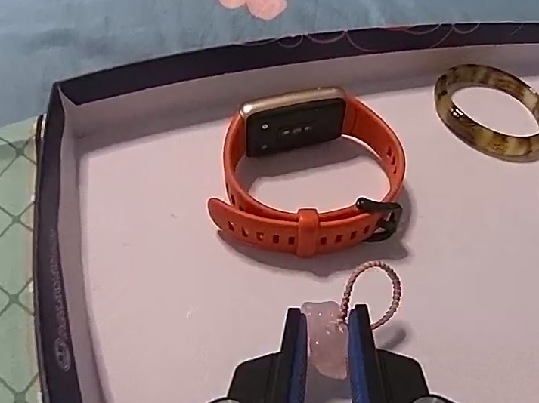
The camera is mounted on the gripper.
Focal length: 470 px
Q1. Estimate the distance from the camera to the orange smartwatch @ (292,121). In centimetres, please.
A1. Approx. 17.5 centimetres.

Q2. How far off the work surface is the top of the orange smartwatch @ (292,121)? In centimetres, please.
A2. Approx. 2.4 centimetres.

